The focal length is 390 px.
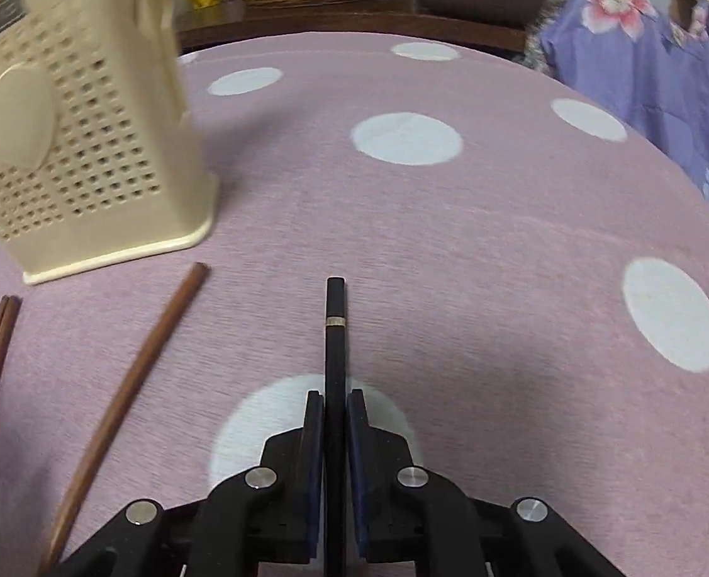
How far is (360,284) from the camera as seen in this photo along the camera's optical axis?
16.3 cm

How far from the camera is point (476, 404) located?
5.03 inches

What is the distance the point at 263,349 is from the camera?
5.71 inches

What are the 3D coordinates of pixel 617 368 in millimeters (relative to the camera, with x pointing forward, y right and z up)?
(132, 110, -32)

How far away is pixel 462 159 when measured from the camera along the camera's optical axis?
0.219 m

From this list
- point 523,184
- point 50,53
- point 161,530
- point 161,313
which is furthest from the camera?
point 523,184

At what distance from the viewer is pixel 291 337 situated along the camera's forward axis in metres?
0.148

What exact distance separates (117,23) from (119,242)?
0.113m

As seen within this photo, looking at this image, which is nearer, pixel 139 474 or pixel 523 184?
pixel 139 474

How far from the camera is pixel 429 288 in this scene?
6.31 inches

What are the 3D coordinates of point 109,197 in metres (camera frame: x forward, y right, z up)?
(0.149, -0.111, 0.043)

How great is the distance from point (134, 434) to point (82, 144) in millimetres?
120

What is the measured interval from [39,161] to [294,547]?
174mm

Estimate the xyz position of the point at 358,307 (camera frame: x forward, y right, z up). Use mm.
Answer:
(156, 2, -8)

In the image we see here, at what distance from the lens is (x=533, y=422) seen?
122 millimetres

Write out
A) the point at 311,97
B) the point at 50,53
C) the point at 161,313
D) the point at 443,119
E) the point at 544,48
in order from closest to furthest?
the point at 50,53
the point at 161,313
the point at 443,119
the point at 311,97
the point at 544,48

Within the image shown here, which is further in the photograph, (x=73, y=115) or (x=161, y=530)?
(x=73, y=115)

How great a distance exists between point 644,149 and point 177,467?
37.6 centimetres

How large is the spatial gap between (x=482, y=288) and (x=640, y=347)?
80mm

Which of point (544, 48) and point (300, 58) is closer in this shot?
point (300, 58)

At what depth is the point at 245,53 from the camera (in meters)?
0.379

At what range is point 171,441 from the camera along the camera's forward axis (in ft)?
0.400

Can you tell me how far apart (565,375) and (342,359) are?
0.087 metres
